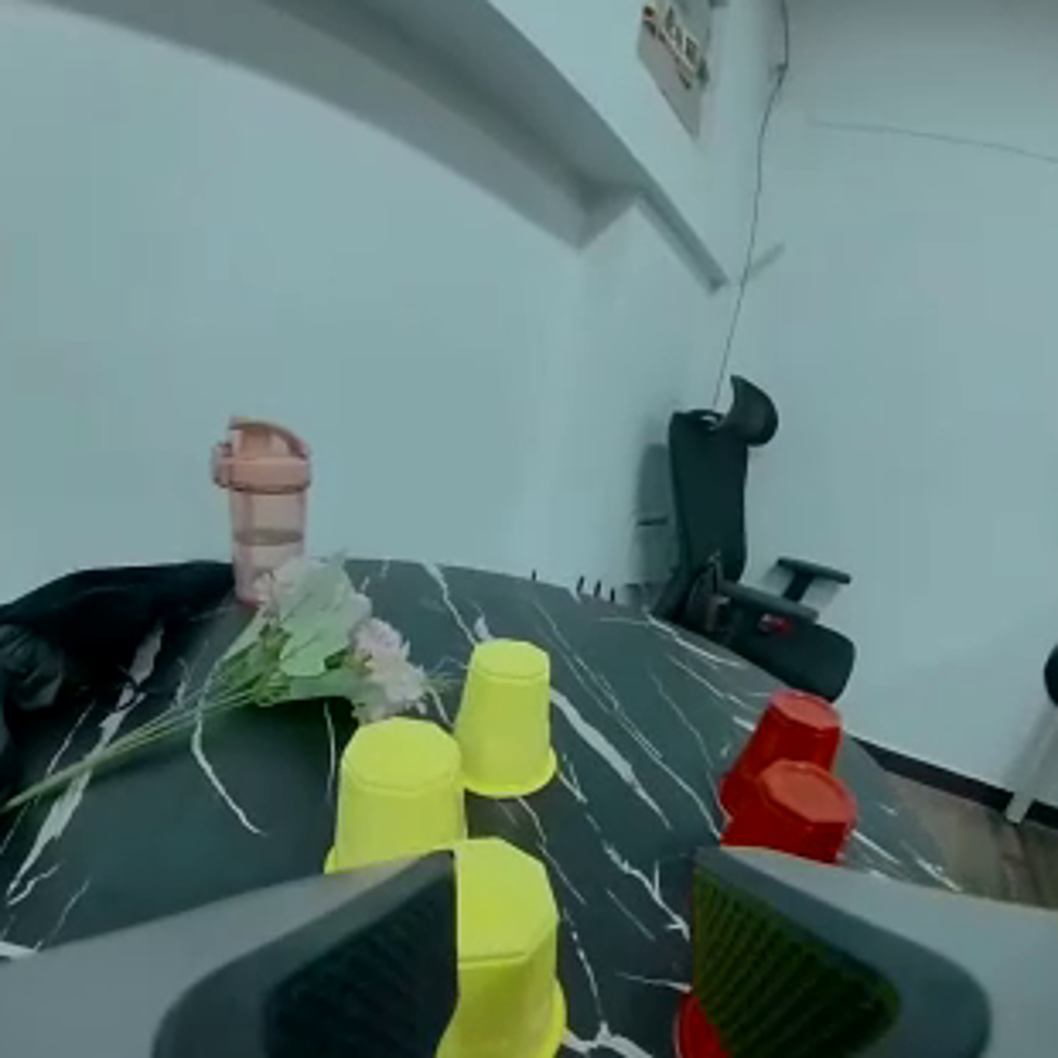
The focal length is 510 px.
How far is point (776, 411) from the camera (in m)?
1.444
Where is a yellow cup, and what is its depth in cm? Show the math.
Position in the image: (506, 752)
Endpoints: (457, 721), (546, 715)
Apparent span = √((546 - 457)² + (721 - 715)²) = 89 px
Physical span ≈ 5.2 cm
Depth = focal length · physical span / apparent span = 510 · 5.2 / 89 = 29.8 cm
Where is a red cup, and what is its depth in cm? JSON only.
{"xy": [796, 725], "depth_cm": 27.8}
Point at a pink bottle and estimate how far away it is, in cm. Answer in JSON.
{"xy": [264, 459], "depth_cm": 43.8}
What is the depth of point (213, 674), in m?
0.343
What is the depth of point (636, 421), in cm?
129.4
